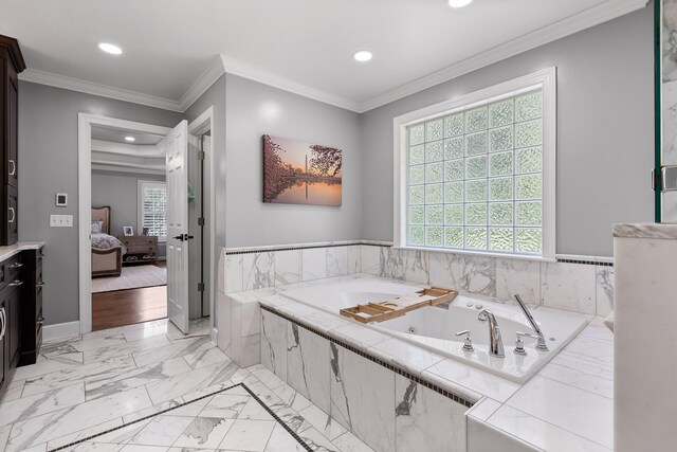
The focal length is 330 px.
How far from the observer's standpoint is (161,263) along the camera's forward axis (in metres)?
7.93

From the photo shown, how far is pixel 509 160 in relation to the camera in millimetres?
2553

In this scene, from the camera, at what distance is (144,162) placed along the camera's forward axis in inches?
291

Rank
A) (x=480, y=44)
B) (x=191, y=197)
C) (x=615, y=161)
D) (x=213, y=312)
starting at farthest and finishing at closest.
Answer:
1. (x=191, y=197)
2. (x=213, y=312)
3. (x=480, y=44)
4. (x=615, y=161)

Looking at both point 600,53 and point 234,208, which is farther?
point 234,208

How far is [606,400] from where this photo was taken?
1.15 metres

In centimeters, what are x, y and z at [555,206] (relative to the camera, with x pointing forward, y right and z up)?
(221, 145, 13)

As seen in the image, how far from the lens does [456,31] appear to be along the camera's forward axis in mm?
2219

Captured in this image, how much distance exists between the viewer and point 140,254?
786 centimetres

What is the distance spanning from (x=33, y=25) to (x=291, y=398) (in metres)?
2.91

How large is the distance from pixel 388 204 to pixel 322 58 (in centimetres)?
149

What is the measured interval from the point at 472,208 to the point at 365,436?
196 cm

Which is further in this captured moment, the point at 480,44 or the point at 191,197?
the point at 191,197

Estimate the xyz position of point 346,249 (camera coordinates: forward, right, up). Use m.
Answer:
(3.54, 0.09, -0.25)

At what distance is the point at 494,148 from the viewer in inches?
104

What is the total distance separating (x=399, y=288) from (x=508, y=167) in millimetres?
1312

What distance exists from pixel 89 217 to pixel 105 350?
125 centimetres

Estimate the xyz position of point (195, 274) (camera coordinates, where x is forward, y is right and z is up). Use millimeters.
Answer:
(3572, -1552, -527)

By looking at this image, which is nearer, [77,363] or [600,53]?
[600,53]

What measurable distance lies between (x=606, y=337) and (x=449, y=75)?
2.17m

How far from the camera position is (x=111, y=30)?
220cm

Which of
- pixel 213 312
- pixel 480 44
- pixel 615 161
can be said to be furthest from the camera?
pixel 213 312

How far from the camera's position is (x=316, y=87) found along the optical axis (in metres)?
3.15
